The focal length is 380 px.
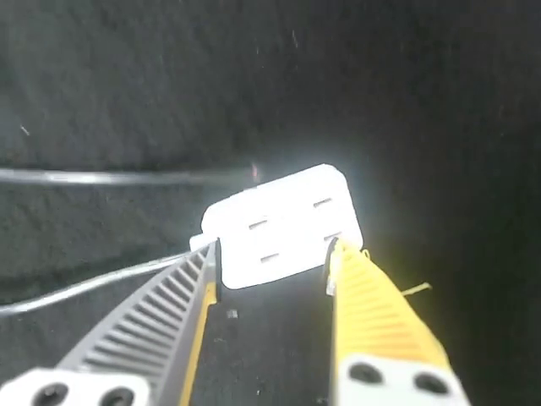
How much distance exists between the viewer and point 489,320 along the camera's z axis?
151 mm

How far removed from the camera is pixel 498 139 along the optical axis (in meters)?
0.14

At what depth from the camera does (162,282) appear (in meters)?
0.10

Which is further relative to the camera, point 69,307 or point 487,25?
point 69,307

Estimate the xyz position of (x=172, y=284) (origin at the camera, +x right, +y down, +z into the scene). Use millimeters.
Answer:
(-24, 24, 104)

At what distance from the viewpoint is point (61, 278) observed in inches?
5.89

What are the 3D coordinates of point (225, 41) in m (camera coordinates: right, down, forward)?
(-0.012, -0.053, 0.133)

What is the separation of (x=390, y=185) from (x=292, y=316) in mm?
63

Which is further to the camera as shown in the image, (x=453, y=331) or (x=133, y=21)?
(x=453, y=331)

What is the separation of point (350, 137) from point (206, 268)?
0.227ft

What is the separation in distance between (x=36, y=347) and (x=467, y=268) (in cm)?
17.2

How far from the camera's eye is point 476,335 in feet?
0.50

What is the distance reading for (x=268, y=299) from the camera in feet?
0.49

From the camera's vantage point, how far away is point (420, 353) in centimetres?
8.0

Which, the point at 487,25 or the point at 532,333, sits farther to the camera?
the point at 532,333

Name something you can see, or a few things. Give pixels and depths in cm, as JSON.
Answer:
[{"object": "white outlet socket", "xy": [283, 224], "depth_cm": 13.1}]

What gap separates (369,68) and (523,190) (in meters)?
0.07

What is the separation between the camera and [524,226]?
0.14 metres
